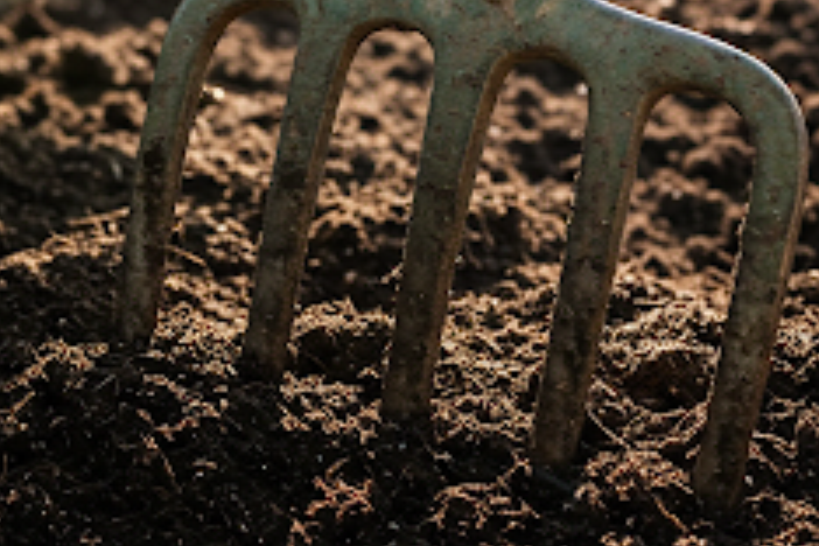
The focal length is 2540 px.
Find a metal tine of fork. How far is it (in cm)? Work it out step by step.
Pixel: (754, 278)
Edge pixels: (722, 505), (775, 78)
Apparent size = sqrt((775 - 722)^2 + (505 - 78)^2) = 430 px
True size ≈ 12.6 cm
Depth = focal length * true size / apparent size = 2540 * 12.6 / 430 = 74.4 cm
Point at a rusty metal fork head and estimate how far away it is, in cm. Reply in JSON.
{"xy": [477, 47], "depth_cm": 78.1}
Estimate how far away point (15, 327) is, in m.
0.84
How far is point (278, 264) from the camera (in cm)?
80.5
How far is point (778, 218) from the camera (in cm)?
74.0
